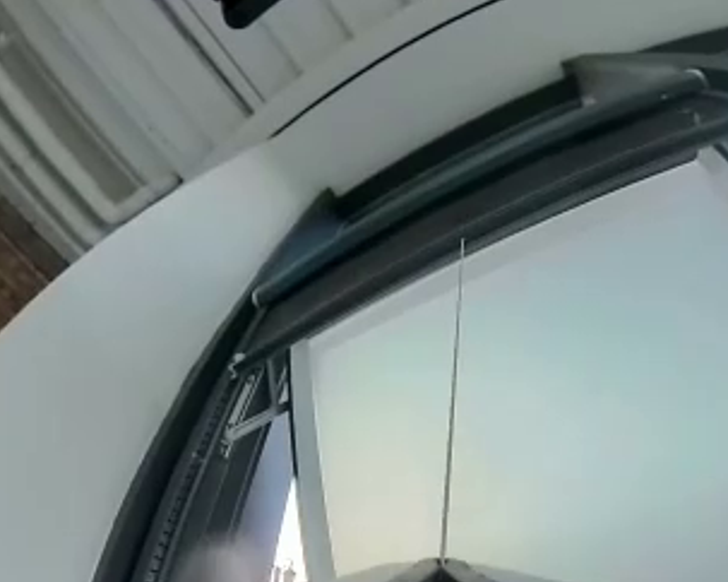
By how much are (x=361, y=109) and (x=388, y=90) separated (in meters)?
0.10

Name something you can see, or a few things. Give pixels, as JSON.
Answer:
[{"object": "cord", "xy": [455, 390]}]

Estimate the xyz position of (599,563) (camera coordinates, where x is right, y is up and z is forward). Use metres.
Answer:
(0.248, -0.289, 0.264)

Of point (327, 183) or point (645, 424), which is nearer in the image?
point (645, 424)

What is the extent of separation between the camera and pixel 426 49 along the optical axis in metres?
1.05

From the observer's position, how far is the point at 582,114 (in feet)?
1.51

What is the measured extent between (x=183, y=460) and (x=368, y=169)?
3.540 feet

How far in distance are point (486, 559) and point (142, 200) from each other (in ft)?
5.80

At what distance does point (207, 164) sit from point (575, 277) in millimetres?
1449

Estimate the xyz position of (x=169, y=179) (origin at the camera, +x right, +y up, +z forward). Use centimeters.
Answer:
(-89.2, 53.0, 166.9)

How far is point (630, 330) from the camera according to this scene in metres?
0.38

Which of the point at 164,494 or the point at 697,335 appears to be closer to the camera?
the point at 697,335

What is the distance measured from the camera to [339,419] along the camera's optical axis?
0.58 metres

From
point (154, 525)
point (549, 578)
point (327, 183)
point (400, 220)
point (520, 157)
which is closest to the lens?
point (549, 578)

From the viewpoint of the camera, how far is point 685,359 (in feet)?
1.05

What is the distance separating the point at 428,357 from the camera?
54.1cm

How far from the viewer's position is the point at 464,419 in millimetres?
454

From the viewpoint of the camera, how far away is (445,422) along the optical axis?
470 mm
